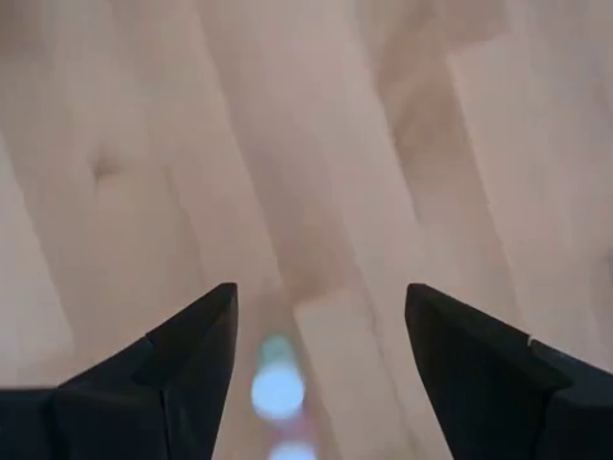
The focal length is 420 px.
Between the point at (106, 166) and the blurred bottle at (276, 382), the nearer to the camera turns out to be the blurred bottle at (276, 382).
Between the point at (612, 355) and the point at (156, 438), the nearer to the camera turns out to be the point at (156, 438).
The distance from the camera to the point at (474, 166) is 27 cm.
The distance from the camera to the point at (222, 276) is 26 cm.
Seen from the camera, the point at (390, 240) lies at a depth of 27 cm.
Measured from the camera, the point at (239, 286) is 26 cm away.
